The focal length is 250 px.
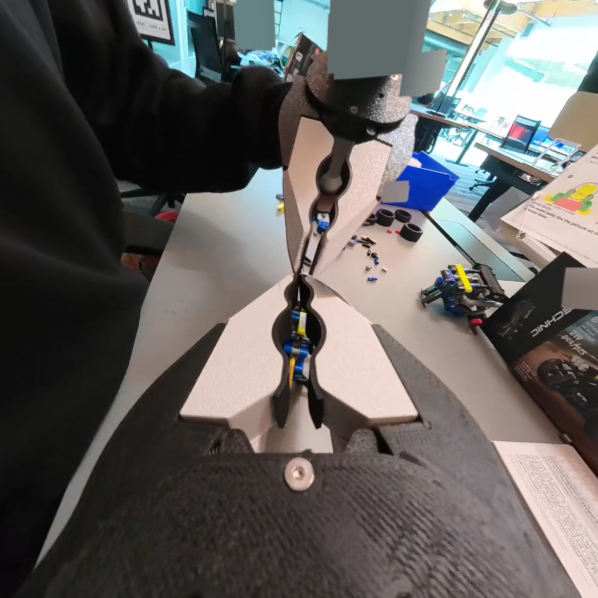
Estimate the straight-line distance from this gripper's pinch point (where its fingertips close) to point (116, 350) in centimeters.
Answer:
16.6

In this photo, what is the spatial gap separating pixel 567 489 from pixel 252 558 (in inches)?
13.82

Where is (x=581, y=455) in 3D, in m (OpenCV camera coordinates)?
(0.298, 0.165, 0.264)

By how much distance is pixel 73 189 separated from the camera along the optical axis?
0.175 m

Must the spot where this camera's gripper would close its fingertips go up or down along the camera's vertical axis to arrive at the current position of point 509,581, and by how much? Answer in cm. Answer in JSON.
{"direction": "down", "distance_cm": 5.7}

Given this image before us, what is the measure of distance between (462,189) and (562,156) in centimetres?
238.4

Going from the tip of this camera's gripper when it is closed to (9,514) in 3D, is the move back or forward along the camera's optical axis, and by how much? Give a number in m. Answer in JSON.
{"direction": "back", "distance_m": 0.026}

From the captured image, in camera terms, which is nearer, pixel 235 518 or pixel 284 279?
pixel 235 518

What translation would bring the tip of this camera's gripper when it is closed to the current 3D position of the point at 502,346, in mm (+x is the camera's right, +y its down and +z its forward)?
(278, 79, 190)

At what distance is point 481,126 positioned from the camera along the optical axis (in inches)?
179.57

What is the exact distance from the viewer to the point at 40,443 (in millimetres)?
138

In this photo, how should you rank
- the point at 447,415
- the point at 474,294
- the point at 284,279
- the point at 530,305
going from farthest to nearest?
the point at 474,294 → the point at 530,305 → the point at 284,279 → the point at 447,415

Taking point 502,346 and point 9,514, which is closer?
point 9,514

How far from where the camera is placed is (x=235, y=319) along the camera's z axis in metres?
0.097

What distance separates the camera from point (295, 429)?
0.220 m

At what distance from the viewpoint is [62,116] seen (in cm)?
16.1

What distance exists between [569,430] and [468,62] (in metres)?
5.666

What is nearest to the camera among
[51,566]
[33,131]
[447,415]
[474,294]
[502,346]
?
[51,566]

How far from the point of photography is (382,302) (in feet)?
1.222

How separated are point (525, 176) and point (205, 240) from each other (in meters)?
2.235

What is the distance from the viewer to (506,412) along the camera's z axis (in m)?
0.285

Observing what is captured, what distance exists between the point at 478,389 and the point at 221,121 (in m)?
0.417

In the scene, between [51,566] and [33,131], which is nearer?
[51,566]

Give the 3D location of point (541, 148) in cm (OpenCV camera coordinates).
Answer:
(343.6, -214.1, 356.0)

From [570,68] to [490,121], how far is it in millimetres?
1105

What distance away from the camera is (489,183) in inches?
162.49

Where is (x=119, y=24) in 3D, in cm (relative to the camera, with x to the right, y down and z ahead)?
(-16.9, -25.8, 23.6)
